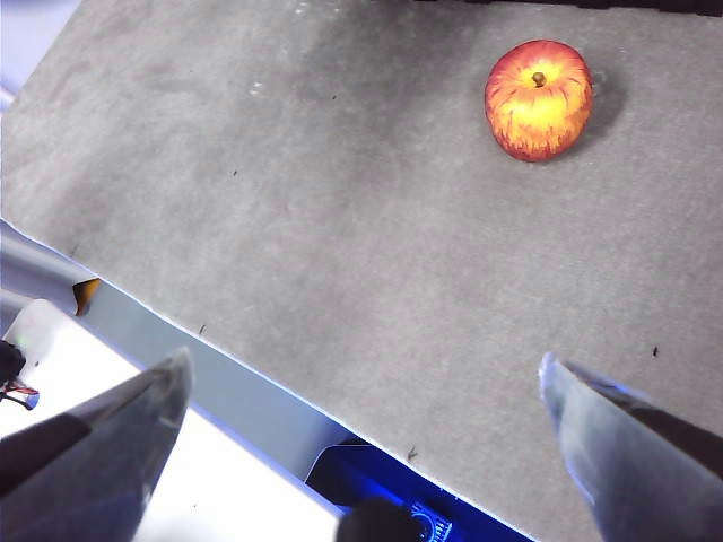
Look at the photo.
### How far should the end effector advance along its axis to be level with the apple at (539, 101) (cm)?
22.5 centimetres

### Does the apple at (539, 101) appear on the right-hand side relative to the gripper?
Yes

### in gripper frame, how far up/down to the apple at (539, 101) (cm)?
Up by 5.5 centimetres

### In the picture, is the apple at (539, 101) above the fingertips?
Yes

